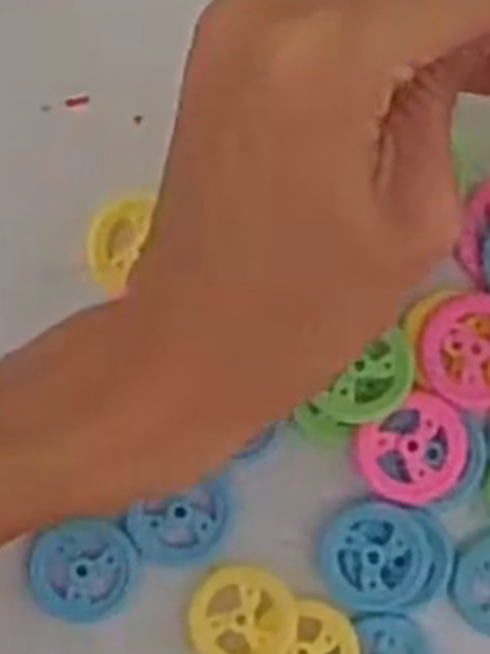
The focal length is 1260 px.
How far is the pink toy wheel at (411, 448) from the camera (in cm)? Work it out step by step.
Endpoints: (353, 448), (470, 448)
True size ~ 3.2 cm
Apparent size = 470 - 353 = 117 px
Distance = focal length * true size / apparent size = 1260 * 3.2 / 117 = 34.5 cm
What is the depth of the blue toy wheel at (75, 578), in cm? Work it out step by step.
Endpoints: (25, 571), (138, 571)
True size ~ 3.1 cm
Apparent size = 138 - 25 = 113 px
Distance = focal length * true size / apparent size = 1260 * 3.1 / 113 = 34.6 cm
